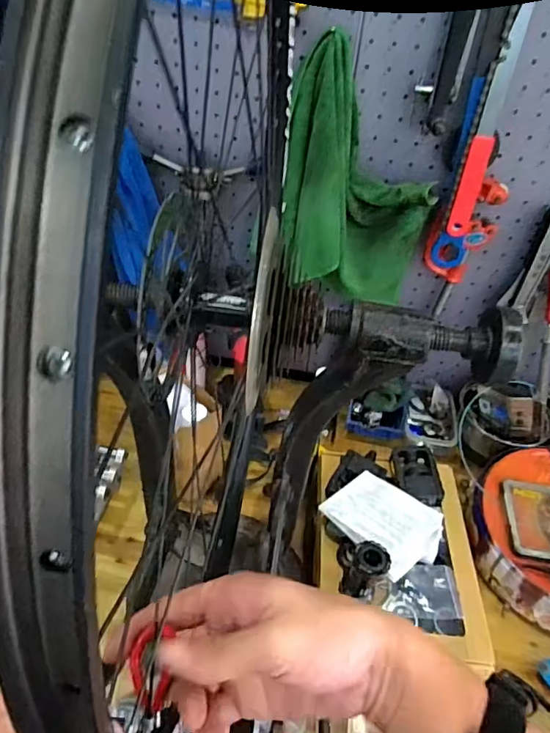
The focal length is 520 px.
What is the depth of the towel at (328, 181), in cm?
76.7
